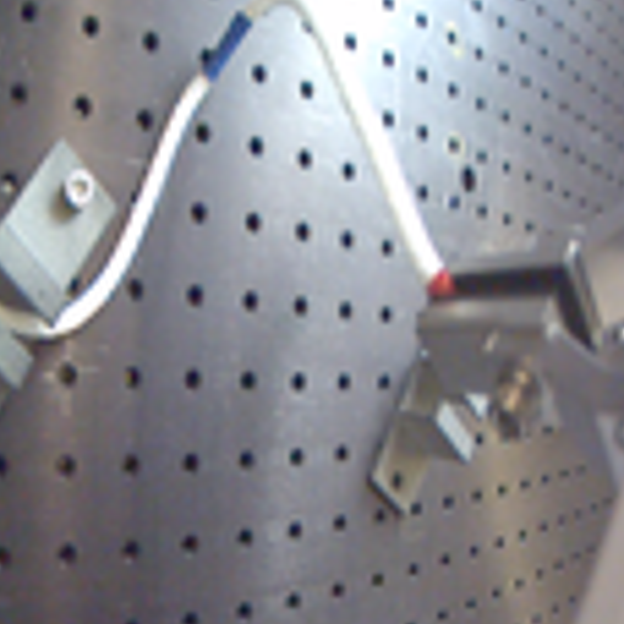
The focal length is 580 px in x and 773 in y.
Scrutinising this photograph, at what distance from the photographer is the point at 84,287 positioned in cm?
19.8

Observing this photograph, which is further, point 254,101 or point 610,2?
point 610,2

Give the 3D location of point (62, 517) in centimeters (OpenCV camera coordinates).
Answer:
(-9.0, 5.5, 19.0)

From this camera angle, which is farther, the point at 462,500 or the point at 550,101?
the point at 550,101

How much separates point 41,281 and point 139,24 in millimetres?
90

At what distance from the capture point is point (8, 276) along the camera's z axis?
0.164 meters

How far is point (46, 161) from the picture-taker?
175 mm

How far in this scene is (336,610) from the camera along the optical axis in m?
0.258

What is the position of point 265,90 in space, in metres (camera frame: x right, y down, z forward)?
(-0.020, -0.072, 0.242)

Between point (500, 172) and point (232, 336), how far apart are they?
0.193m

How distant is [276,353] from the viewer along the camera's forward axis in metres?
0.243

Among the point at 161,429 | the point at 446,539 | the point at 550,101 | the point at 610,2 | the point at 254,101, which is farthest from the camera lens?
the point at 610,2

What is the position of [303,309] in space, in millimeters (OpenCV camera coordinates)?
(-4, -1, 259)

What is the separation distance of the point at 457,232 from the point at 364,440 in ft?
0.342

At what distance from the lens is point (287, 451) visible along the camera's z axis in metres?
0.245

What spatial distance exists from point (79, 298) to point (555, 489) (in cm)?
31.8

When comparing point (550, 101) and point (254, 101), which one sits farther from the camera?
point (550, 101)

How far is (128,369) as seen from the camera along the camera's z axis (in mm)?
212

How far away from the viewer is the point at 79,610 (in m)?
0.191

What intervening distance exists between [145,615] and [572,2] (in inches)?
17.07

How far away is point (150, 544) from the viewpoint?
20.9 centimetres

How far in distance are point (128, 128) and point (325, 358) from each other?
0.114 meters

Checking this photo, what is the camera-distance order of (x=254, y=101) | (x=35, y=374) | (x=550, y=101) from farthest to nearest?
1. (x=550, y=101)
2. (x=254, y=101)
3. (x=35, y=374)
